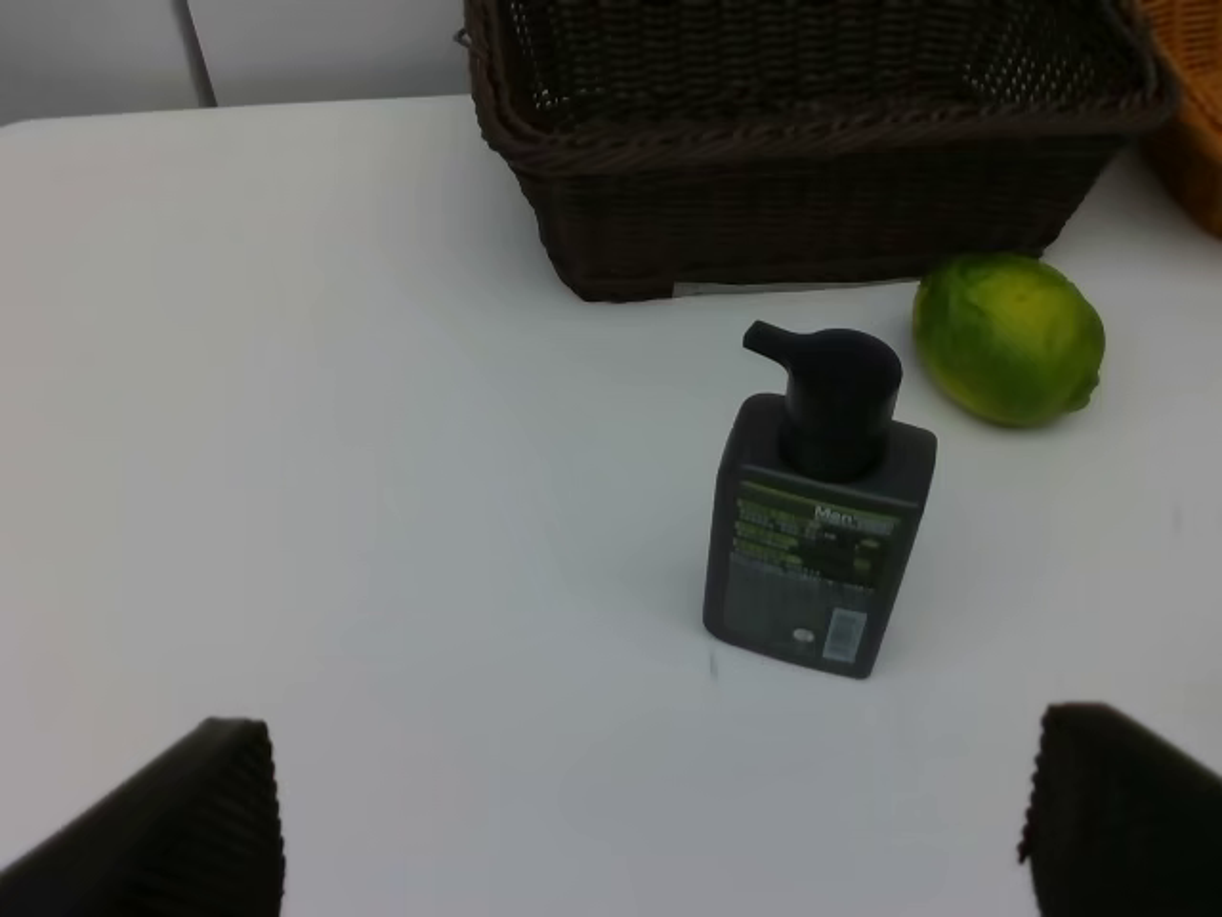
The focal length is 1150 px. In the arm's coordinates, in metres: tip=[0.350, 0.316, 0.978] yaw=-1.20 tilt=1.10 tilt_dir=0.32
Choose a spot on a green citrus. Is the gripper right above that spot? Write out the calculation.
Green citrus: at (1007, 333)
Where the gripper would land: below the image
Gap right in the image ≈ 0.168 m
Gap up in the image ≈ 0.278 m
Image right, in the arm's axes = (cos(yaw), sin(yaw)) = (cos(-1.20), sin(-1.20)) = (0.362, -0.932)
Image up, in the arm's axes = (-sin(yaw), cos(yaw)) = (0.932, 0.362)
Move = gap right × image right + gap up × image up = 0.168 × (0.362, -0.932) + 0.278 × (0.932, 0.362) = (0.320, -0.056) m
Target = tip + move = (0.350, 0.316) + (0.320, -0.056) = (0.670, 0.260) m
Distance to move = √(0.320² + (-0.056)²) = 0.325 m
Lined up (within 0.02 m)? 0.325 ≥ 0.02, so no
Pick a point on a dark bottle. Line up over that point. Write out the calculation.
Dark bottle: at (825, 478)
Where the gripper would land: below the image
Gap right in the image ≈ 0.072 m
Gap up in the image ≈ 0.162 m
Image right, in the arm's axes = (cos(yaw), sin(yaw)) = (cos(-1.20), sin(-1.20)) = (0.362, -0.932)
Image up, in the arm's axes = (-sin(yaw), cos(yaw)) = (0.932, 0.362)
Move = gap right × image right + gap up × image up = 0.072 × (0.362, -0.932) + 0.162 × (0.932, 0.362) = (0.177, -0.008) m
Target = tip + move = (0.350, 0.316) + (0.177, -0.008) = (0.527, 0.308) m
Distance to move = √(0.177² + (-0.008)²) = 0.177 m
Lined up before the move (within 0.02 m)? 0.177 ≥ 0.02, so no
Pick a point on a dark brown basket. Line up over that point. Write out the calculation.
Dark brown basket: at (690, 142)
Where the gripper would land: below the image
Gap right in the image ≈ 0.040 m
Gap up in the image ≈ 0.334 m
Image right, in the arm's axes = (cos(yaw), sin(yaw)) = (cos(-1.20), sin(-1.20)) = (0.362, -0.932)
Image up, in the arm's axes = (-sin(yaw), cos(yaw)) = (0.932, 0.362)
Move = gap right × image right + gap up × image up = 0.040 × (0.362, -0.932) + 0.334 × (0.932, 0.362) = (0.326, 0.084) m
Target = tip + move = (0.350, 0.316) + (0.326, 0.084) = (0.676, 0.400) m
Distance to move = √(0.326² + 0.084²) = 0.337 m
Lined up before the move (within 0.02 m)? 0.337 ≥ 0.02, so no
